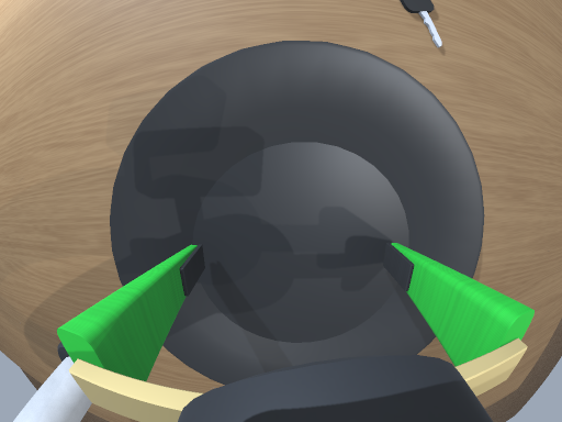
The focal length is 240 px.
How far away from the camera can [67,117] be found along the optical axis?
0.405 feet

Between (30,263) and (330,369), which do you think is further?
(30,263)

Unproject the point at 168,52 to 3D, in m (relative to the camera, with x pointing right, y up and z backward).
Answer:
(-0.069, 0.098, -0.115)

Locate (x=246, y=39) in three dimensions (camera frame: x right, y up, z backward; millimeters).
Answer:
(-20, 99, -114)

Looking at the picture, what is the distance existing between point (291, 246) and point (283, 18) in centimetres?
13.7

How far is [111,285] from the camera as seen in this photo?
0.510ft

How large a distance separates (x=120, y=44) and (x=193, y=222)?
13.7 centimetres

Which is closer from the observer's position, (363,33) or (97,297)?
(363,33)

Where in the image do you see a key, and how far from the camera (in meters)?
(424, 12), 0.101 meters

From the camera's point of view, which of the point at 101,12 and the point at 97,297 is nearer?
the point at 101,12

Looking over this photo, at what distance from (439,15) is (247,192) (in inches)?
7.17

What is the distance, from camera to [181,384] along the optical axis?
0.182m

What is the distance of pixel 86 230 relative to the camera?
5.70 inches

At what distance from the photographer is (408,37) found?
110 mm

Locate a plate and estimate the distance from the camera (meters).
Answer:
(295, 204), 0.133 meters

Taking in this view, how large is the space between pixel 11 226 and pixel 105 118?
205 millimetres

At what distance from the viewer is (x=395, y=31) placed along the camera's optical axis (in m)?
0.109

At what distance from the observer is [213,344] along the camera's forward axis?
0.150m

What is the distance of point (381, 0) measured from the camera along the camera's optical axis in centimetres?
10.3
